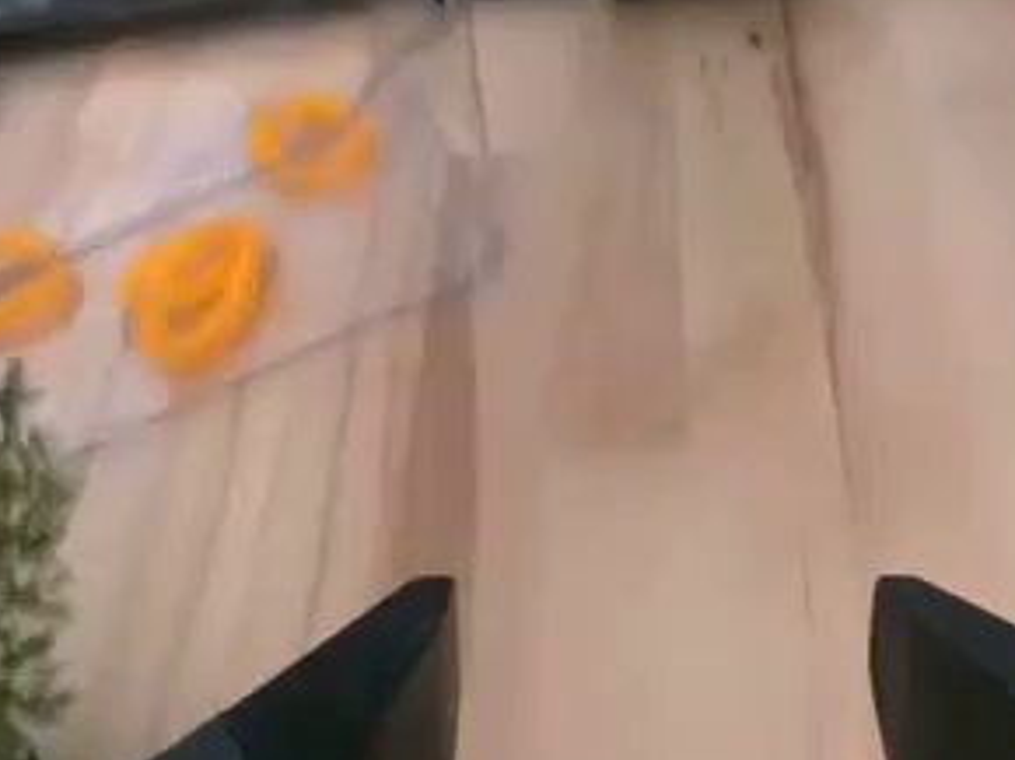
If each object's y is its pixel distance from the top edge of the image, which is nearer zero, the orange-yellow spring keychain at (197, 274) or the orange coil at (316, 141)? the orange coil
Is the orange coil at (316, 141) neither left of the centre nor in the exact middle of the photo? no
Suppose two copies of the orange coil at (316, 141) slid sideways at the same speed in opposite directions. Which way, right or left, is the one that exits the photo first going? left
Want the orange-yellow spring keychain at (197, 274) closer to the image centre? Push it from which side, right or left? left
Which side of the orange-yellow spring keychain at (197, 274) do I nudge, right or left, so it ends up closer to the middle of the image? left
